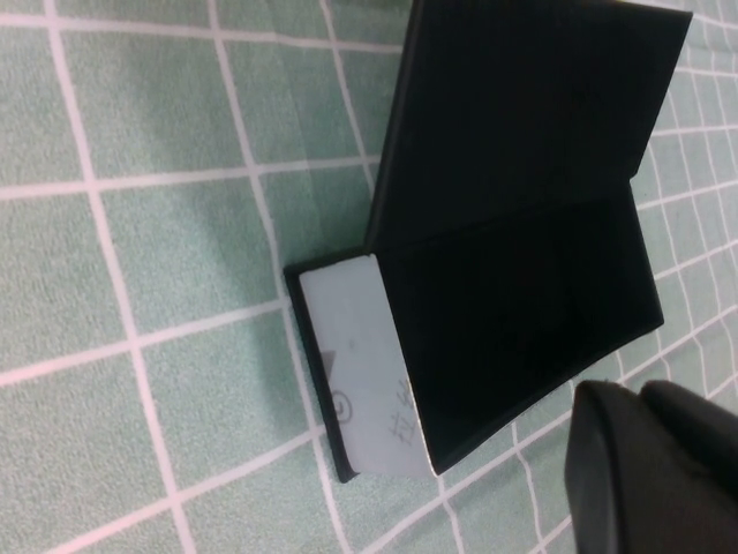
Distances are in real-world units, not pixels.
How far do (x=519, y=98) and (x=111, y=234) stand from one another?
0.388ft

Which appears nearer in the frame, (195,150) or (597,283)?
(195,150)

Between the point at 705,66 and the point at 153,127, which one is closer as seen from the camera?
the point at 153,127

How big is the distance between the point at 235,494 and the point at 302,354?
0.04m

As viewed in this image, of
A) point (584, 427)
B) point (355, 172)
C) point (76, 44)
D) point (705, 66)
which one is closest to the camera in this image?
point (584, 427)

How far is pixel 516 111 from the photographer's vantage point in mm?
203

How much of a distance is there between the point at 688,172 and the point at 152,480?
376 mm

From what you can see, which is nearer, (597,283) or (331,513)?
(331,513)

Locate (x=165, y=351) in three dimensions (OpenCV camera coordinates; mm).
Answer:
(-51, 17, 177)

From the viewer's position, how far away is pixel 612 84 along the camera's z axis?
0.24 meters

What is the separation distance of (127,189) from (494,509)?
16.9 centimetres

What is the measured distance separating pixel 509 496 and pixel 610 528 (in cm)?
20.5

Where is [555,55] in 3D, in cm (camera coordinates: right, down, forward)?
(5.6, -6.8, 20.7)

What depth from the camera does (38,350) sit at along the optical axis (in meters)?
0.16

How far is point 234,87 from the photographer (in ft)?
0.67

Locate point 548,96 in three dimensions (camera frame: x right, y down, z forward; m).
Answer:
(0.056, -0.058, 0.213)

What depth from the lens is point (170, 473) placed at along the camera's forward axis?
0.17 m

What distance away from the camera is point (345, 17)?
242 millimetres

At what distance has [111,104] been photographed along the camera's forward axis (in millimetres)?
178

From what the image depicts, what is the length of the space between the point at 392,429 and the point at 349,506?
38mm

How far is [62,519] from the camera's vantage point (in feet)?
0.51

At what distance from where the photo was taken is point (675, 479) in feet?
0.26

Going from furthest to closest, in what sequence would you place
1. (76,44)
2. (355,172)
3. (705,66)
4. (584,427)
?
(705,66) > (355,172) > (76,44) > (584,427)
